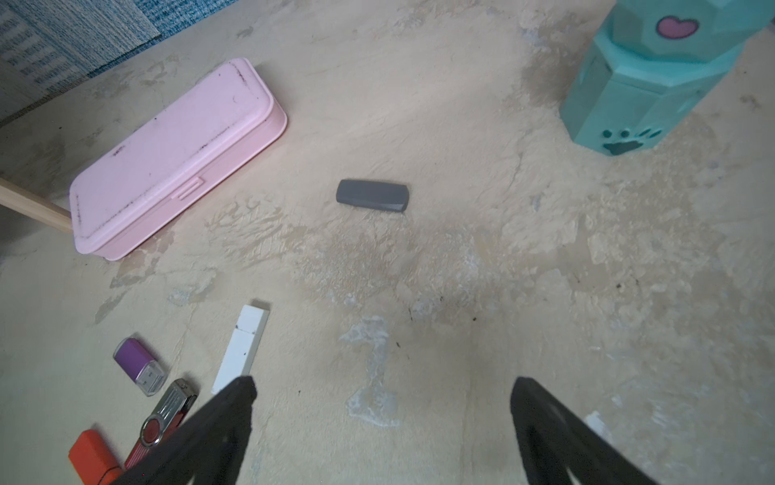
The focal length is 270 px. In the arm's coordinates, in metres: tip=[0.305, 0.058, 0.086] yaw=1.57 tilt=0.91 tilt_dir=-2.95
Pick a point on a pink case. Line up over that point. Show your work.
Pink case: pixel (227, 118)
Where the gripper would land: (414, 386)
Offset right in the picture: about -0.146 m
Offset up in the picture: about 0.189 m
Picture right, in the arm's axes = (cos(yaw), sin(yaw)) = (cos(1.57), sin(1.57)) = (0.001, 1.000)
Picture up, in the arm's axes = (-sin(yaw), cos(yaw)) = (-1.000, 0.001)
Move = offset right * picture right + offset up * picture up = -0.146 * (0.001, 1.000) + 0.189 * (-1.000, 0.001) = (-0.189, -0.146) m
New position = tip + move = (0.305, 0.058) + (-0.189, -0.146) = (0.116, -0.088) m
Length of the move = sqrt((-0.189)^2 + (-0.146)^2) = 0.239 m
Lined up to begin with (within 0.02 m)? 0.239 >= 0.02, so no
